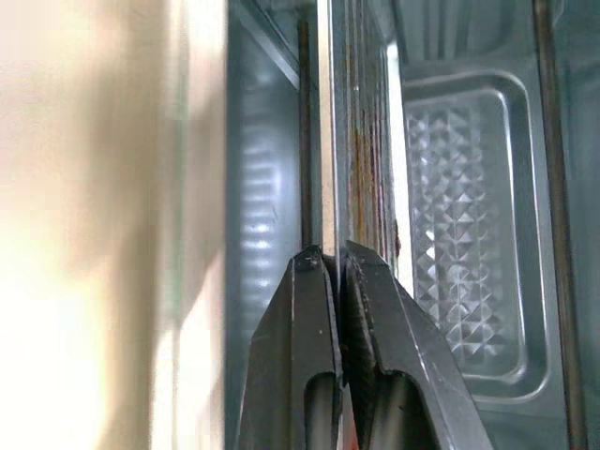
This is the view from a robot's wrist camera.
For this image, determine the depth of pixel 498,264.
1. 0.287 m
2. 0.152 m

1

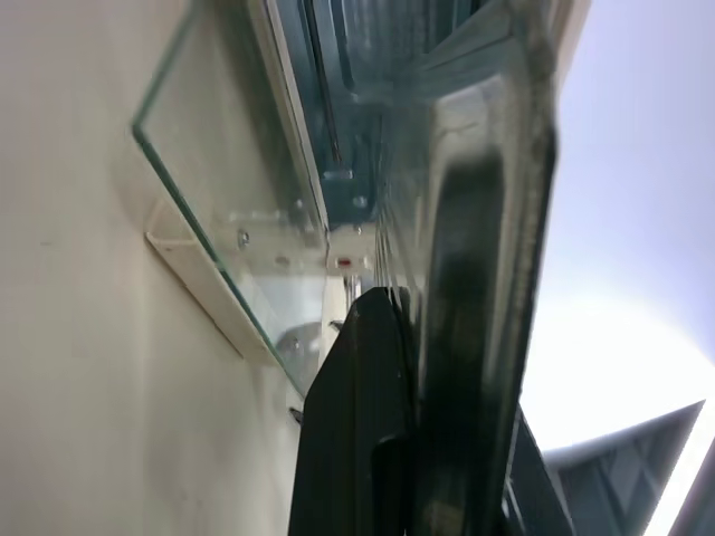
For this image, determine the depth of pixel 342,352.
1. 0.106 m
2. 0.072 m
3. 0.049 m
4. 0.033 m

2

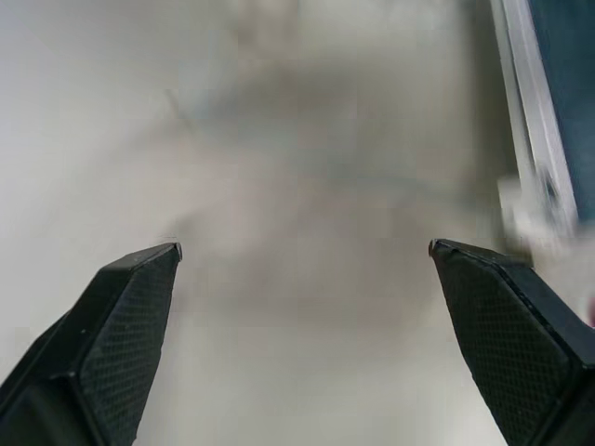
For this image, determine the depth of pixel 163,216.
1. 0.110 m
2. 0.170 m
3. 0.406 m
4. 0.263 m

1

